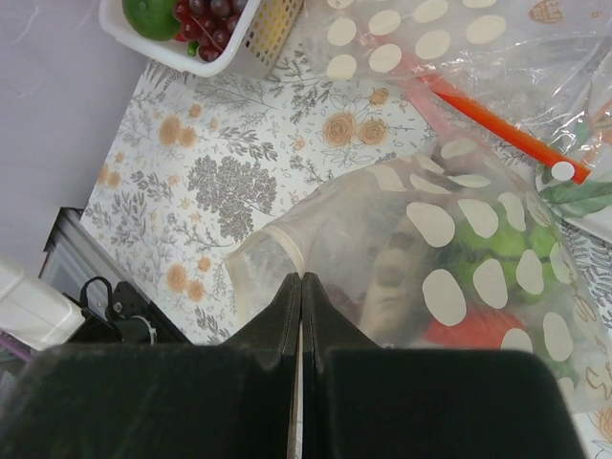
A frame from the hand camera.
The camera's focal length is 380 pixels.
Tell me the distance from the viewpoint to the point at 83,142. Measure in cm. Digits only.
64
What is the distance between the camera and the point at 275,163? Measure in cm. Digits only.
46
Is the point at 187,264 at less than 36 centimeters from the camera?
no
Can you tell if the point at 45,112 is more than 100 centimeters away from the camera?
no
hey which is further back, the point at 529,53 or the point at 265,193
point at 265,193
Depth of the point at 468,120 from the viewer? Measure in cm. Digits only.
36
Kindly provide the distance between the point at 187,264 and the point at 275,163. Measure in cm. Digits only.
19
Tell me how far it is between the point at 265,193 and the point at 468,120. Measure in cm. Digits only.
24
